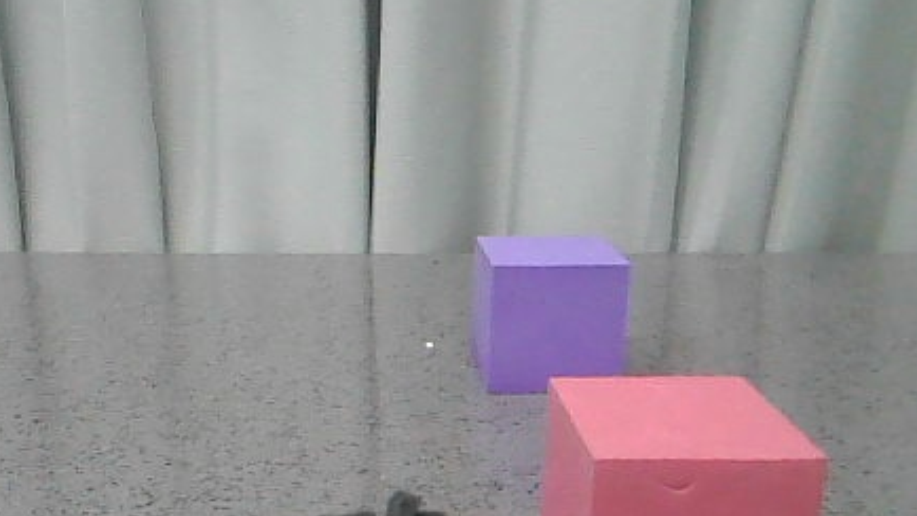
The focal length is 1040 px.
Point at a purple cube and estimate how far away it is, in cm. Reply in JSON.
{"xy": [552, 295], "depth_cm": 45.9}
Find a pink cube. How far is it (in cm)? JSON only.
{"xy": [683, 485], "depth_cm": 27.0}
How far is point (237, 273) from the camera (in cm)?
66.7
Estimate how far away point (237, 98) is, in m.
0.677
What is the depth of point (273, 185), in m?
0.696
